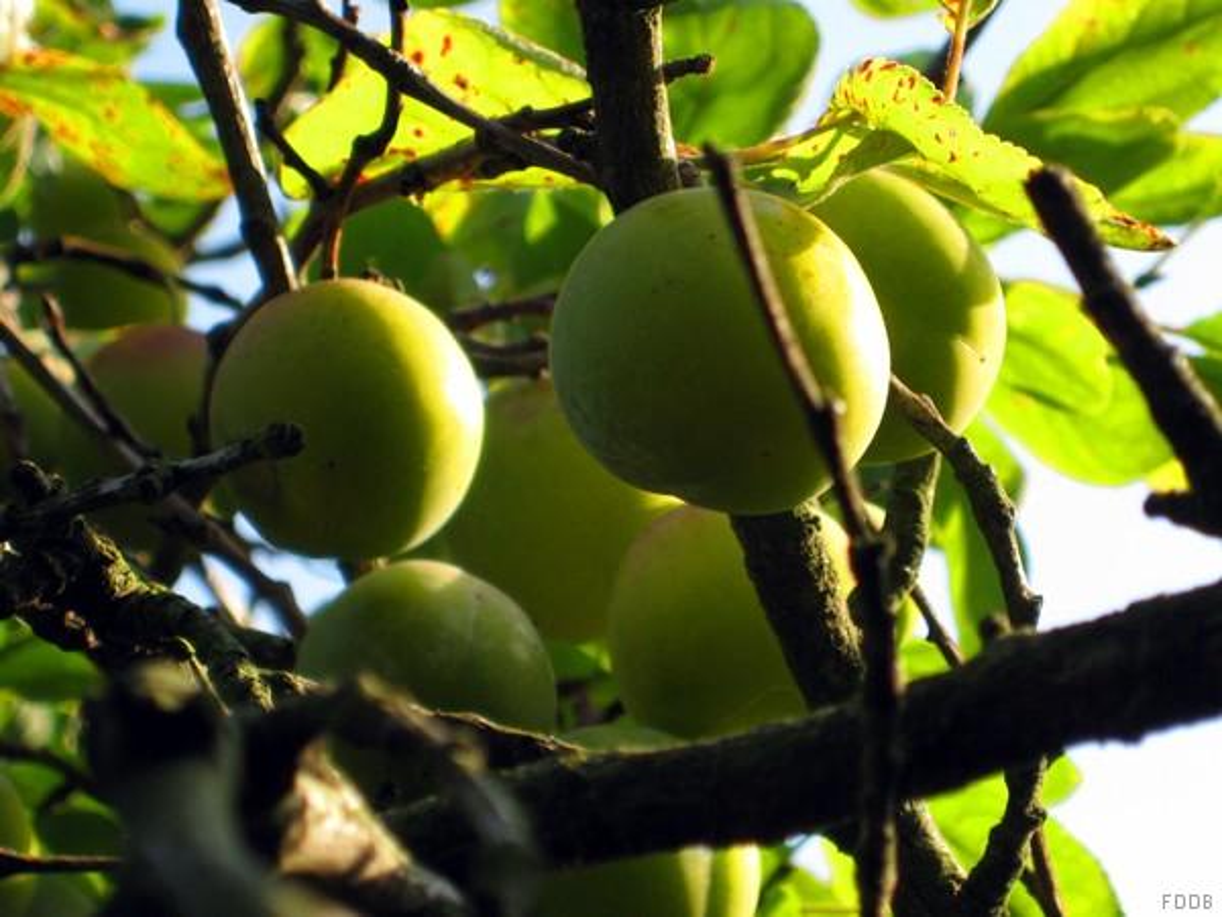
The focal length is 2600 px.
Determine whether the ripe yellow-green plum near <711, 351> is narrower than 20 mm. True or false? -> false
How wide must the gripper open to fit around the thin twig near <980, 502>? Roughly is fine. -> ~4 mm
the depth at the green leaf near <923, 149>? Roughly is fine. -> ~321 mm
